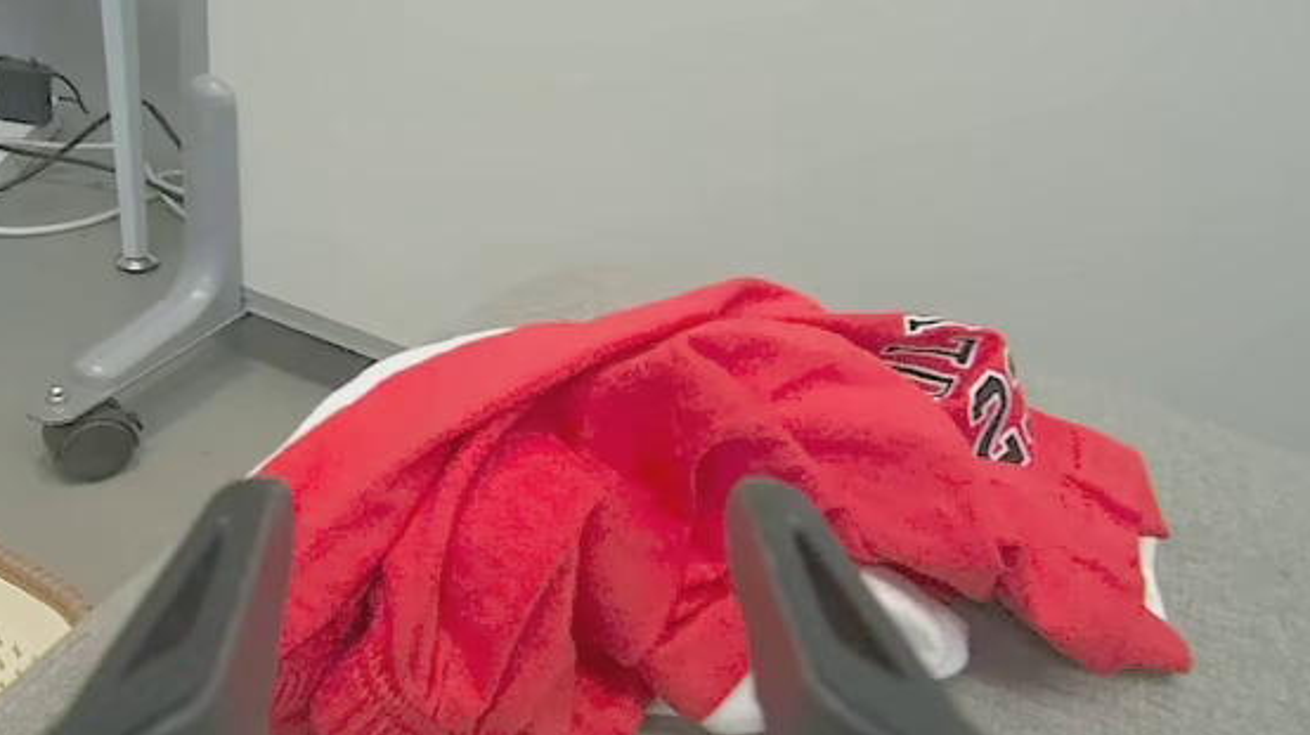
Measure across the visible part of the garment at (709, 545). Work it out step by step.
True span ~ 9.3 cm
Edge pixels: (675, 297), (736, 733)
Span in pixels = sqrt((736 - 675)**2 + (733 - 297)**2) = 440 px
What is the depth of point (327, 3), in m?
0.82
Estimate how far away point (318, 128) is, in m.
0.88
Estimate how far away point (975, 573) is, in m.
0.25
